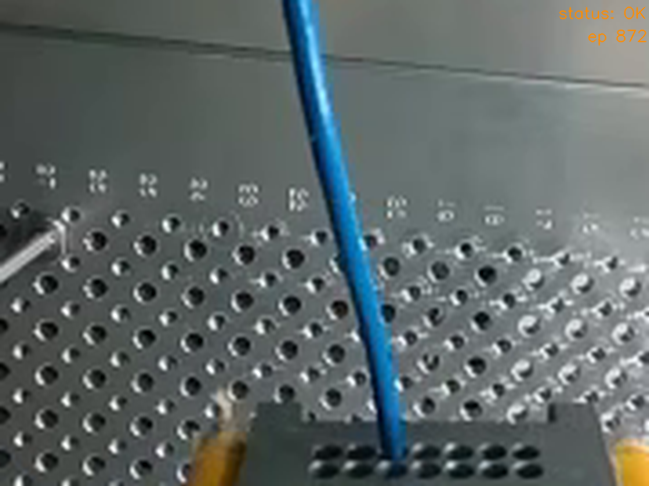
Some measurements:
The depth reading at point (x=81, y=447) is 47.6 centimetres.
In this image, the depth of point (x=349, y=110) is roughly 43.4 centimetres.
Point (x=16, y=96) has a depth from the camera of 44.2 centimetres.
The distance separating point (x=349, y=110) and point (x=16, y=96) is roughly 13.0 centimetres.
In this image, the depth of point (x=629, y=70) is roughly 42.3 centimetres.
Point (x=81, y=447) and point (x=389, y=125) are 19.2 centimetres apart.
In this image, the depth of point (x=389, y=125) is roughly 43.5 centimetres.
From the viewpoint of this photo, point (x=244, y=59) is 43.2 centimetres away.
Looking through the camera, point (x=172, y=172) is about 44.5 centimetres away.
